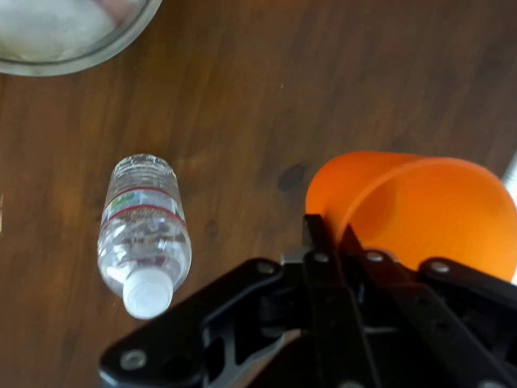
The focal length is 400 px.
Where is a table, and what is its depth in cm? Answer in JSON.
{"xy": [241, 108], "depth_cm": 41.5}
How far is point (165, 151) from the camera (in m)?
0.409
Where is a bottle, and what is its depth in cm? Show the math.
Position in the image: (144, 237)
Edge pixels: (98, 236), (189, 236)
Apparent size = 189 - 98 = 91 px
True size: about 6.1 cm
Depth = focal length * true size / apparent size = 400 * 6.1 / 91 = 26.8 cm
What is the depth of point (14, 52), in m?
0.266
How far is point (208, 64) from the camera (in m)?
0.388
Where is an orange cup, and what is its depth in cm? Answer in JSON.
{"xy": [435, 210], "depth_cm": 19.1}
